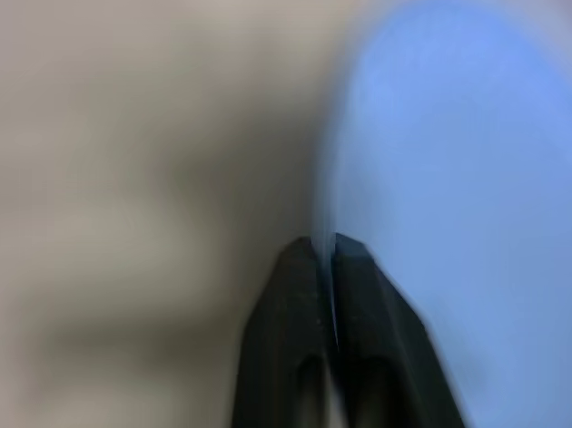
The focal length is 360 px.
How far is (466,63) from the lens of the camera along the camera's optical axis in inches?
5.86

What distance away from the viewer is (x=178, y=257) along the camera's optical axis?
3.93 inches

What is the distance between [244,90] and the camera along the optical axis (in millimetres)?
118

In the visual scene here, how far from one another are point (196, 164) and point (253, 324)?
2.30 inches

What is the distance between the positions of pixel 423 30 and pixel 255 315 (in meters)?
0.131

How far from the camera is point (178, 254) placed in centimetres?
10.0

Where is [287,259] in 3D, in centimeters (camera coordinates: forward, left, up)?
(7.7, 0.0, -1.0)

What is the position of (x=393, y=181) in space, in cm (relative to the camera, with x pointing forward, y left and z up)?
(11.9, -3.5, 1.1)

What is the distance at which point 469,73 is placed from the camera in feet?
0.490

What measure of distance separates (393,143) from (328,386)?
0.085 metres

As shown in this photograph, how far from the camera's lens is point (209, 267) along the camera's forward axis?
10.1 centimetres

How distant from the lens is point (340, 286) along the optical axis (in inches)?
2.86

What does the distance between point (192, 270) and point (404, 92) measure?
0.097 metres

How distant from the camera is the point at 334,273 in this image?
7.8 cm

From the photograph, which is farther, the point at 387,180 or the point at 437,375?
the point at 387,180

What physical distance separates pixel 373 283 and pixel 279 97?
2.92 inches

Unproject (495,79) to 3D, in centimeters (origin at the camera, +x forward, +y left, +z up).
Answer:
(15.7, -9.2, 5.9)

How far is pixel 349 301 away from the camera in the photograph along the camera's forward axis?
6.9 cm

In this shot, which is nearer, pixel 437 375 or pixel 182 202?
pixel 437 375

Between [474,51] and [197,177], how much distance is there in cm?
12.9
